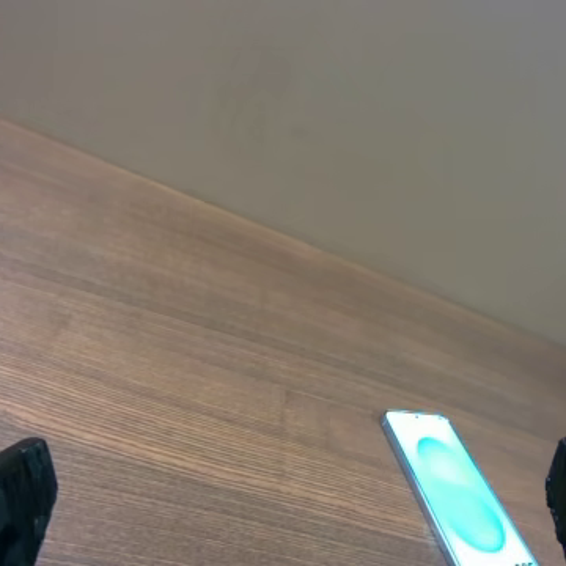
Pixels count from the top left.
I want to know the distance between the gripper fingertips and the phone.
1. 432 millimetres
2. 303 millimetres
3. 878 millimetres
4. 616 millimetres
=> 2.
